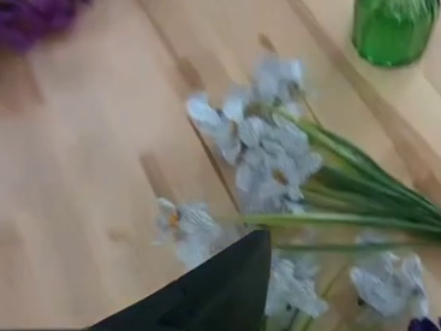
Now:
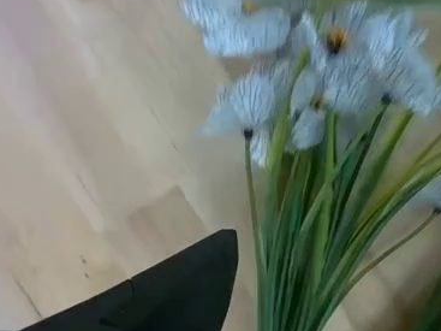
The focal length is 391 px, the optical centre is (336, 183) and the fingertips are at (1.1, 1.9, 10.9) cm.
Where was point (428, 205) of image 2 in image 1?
out of view
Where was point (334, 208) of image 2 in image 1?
out of view
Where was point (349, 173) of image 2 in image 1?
out of view
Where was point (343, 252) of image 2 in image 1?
out of view
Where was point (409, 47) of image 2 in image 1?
[306, 276]
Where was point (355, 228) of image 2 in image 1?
out of view
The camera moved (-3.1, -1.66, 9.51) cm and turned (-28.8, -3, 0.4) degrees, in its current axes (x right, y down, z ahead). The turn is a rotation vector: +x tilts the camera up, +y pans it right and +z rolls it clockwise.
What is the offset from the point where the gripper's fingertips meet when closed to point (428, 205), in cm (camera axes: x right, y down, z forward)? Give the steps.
In image 1: out of view, so can't triangulate
Estimated depth ~ 16.4 cm
Right of the camera = (x - centre x) * depth / focal length = (428 - 336) * 16.4 / 391 = 3.9 cm
Down from the camera = (y - centre y) * depth / focal length = (205 - 183) * 16.4 / 391 = 0.9 cm
Offset = (right, down, depth) - fingertips = (3.9, 0.9, 16.4) - (1.1, 1.9, 10.9) = (2.8, -1.0, 5.5) cm
Would the fingertips close on that exact spot? no
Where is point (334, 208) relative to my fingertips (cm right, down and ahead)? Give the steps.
In image 1: out of view, so can't triangulate
Estimated depth ~ 14.9 cm
Right of the camera = (x - centre x) * depth / focal length = (334 - 336) * 14.9 / 391 = -0.1 cm
Down from the camera = (y - centre y) * depth / focal length = (208 - 183) * 14.9 / 391 = 1.0 cm
Offset = (right, down, depth) - fingertips = (-0.1, 1.0, 14.9) - (1.1, 1.9, 10.9) = (-1.2, -0.9, 4.0) cm
Would the fingertips close on that exact spot? no
